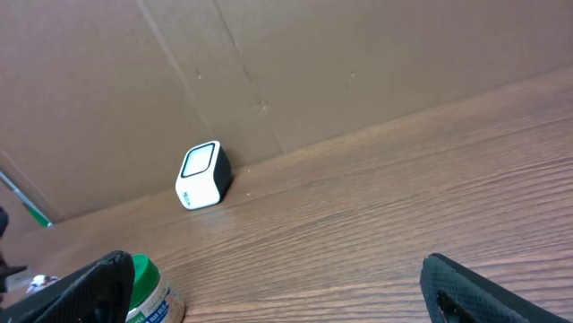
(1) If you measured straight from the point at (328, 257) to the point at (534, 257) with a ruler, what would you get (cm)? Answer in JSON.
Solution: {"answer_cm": 19.0}
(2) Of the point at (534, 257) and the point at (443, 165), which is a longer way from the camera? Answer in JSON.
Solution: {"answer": "point at (443, 165)"}
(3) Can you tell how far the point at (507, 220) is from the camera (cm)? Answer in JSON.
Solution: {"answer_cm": 28.8}
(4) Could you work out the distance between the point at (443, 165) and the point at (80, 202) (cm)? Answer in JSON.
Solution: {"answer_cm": 96.8}
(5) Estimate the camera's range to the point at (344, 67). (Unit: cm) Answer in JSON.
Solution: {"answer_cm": 55.6}
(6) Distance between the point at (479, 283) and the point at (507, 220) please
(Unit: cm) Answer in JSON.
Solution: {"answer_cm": 28.1}
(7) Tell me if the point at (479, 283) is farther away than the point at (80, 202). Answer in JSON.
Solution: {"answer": false}
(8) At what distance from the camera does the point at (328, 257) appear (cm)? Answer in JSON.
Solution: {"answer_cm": 33.8}
